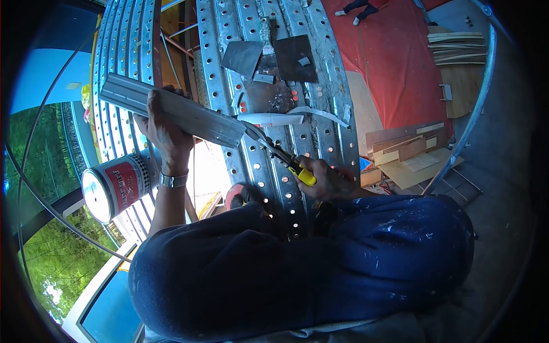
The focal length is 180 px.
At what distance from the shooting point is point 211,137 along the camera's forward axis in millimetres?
261

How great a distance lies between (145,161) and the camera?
46.2 cm

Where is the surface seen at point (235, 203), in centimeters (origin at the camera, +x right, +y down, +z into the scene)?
(-11.0, 9.3, 47.0)

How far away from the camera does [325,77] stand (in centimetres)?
41.5

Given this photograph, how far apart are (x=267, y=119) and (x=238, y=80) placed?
137mm

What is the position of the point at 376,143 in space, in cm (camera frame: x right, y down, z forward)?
(199.1, -51.8, 303.9)

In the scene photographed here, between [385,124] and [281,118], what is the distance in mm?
3417

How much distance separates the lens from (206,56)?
39.6cm

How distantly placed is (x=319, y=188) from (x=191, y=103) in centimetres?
26.3

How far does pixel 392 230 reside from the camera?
14.9 centimetres

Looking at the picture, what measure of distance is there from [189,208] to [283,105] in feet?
1.442

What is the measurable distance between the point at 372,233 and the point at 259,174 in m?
0.350

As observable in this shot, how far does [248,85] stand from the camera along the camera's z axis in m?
0.414

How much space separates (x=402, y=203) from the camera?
17.4cm

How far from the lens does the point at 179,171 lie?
0.800ft

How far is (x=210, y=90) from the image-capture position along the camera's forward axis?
0.421 m

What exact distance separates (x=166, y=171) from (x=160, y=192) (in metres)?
0.038

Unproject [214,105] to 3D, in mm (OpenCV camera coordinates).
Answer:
(-164, -175, 431)

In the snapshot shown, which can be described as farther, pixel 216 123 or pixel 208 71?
pixel 208 71
